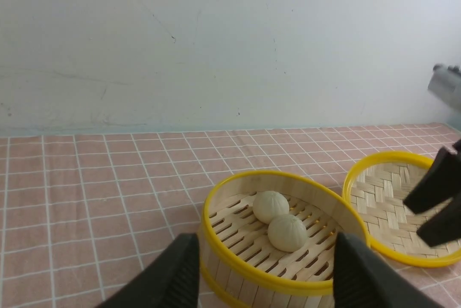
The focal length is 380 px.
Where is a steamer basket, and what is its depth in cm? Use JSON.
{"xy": [385, 174], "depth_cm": 67.0}
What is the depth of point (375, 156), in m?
0.668
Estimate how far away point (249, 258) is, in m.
0.464
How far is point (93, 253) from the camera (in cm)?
45.3
